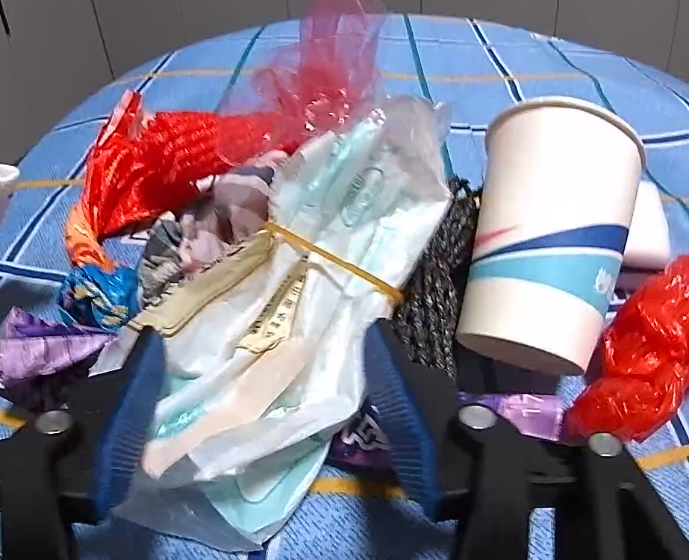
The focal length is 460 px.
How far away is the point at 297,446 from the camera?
0.376 ft

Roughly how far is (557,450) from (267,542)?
0.291 ft

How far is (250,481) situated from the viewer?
4.31 inches

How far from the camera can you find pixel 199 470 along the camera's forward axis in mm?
96

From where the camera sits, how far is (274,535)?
0.124m

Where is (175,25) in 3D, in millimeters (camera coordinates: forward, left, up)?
(1391, 586, 912)

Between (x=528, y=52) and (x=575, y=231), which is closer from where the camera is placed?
(x=575, y=231)

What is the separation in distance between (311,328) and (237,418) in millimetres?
30

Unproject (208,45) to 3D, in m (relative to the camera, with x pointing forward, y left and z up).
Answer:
(0.396, 0.128, 0.230)

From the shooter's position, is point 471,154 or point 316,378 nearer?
point 316,378

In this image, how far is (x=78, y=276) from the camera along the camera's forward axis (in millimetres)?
158

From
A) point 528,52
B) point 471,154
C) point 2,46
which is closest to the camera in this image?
point 471,154

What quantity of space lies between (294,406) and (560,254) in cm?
9.4

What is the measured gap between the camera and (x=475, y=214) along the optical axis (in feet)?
0.635

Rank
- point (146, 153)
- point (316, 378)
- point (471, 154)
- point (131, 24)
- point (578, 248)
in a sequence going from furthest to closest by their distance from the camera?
point (131, 24), point (471, 154), point (146, 153), point (578, 248), point (316, 378)

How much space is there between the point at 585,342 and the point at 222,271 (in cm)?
11.7

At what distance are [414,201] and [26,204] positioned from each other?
23.5 centimetres

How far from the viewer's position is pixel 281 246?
0.413ft

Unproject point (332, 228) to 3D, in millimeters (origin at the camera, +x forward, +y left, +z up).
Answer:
(131, 3, 15)

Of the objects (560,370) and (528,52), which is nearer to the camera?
(560,370)

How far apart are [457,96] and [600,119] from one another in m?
0.207

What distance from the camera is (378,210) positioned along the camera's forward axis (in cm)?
13.5

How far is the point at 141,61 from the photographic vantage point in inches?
60.42
